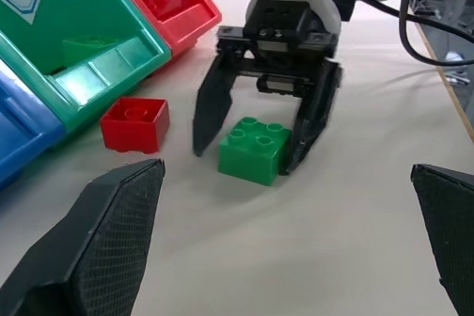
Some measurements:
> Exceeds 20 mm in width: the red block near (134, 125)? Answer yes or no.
Yes
